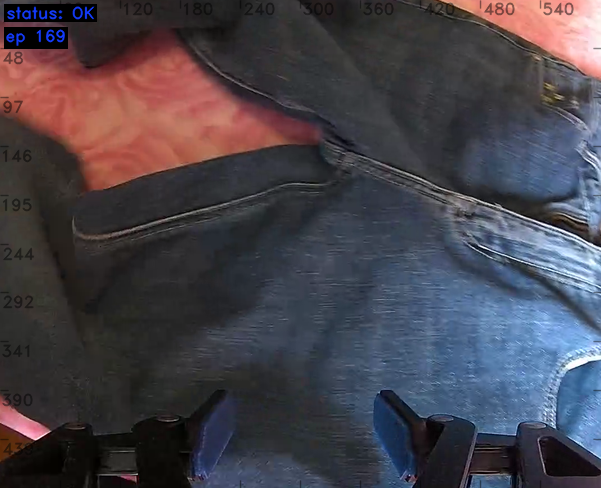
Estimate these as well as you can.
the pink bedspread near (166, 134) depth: 28.4 centimetres
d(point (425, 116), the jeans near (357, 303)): 15.5 centimetres
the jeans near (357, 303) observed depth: 24.1 centimetres
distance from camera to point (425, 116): 29.7 centimetres
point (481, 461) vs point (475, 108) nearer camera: point (481, 461)
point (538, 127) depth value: 30.0 centimetres
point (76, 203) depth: 26.1 centimetres
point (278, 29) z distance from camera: 29.7 centimetres
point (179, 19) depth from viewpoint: 30.0 centimetres
